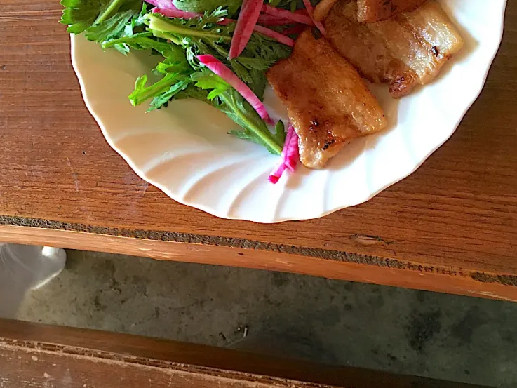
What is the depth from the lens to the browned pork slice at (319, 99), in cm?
45.7
